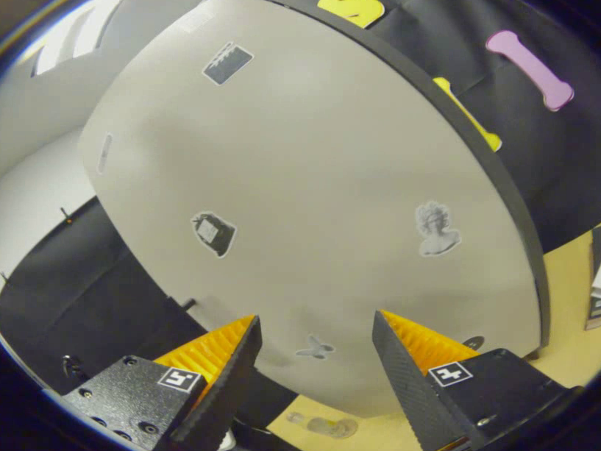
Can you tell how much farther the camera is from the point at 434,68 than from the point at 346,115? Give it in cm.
24.9cm

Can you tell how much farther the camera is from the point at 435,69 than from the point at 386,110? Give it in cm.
25.6cm

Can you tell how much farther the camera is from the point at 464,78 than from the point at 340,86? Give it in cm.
22.3cm

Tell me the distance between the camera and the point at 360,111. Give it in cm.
13.4cm

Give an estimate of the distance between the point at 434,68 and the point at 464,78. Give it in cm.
8.2cm

